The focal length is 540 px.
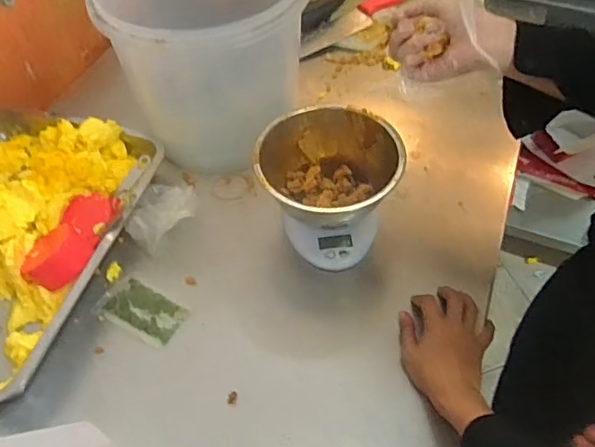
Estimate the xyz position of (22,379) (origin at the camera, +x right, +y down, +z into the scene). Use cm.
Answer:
(-27.5, 15.6, 53.7)

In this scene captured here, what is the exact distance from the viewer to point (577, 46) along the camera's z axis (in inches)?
21.92

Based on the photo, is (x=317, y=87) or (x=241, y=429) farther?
(x=317, y=87)

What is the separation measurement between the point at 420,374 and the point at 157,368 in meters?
0.28

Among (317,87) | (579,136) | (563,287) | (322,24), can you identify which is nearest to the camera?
(563,287)

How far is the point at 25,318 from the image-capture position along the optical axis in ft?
1.98

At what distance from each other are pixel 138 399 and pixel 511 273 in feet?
4.02

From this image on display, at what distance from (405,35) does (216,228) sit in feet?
1.06

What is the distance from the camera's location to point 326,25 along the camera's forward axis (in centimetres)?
92.7

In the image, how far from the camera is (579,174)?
5.415 ft

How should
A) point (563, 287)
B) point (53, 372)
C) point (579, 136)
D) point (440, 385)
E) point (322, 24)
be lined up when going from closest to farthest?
point (440, 385) → point (53, 372) → point (563, 287) → point (322, 24) → point (579, 136)

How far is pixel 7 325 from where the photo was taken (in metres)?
0.60

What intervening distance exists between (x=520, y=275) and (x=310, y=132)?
42.19 inches

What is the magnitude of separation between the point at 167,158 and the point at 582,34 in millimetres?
525

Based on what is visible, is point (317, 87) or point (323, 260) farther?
point (317, 87)

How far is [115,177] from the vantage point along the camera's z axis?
0.71 m

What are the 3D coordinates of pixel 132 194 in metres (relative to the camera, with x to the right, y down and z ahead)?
(-0.201, -0.035, 0.656)

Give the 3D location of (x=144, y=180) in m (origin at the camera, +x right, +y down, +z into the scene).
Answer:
(-0.194, -0.054, 0.683)

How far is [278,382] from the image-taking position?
565mm

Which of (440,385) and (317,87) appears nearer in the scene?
(440,385)

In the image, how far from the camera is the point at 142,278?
64.1cm

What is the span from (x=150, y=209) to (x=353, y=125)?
0.27 meters

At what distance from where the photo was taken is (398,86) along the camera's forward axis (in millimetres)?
576
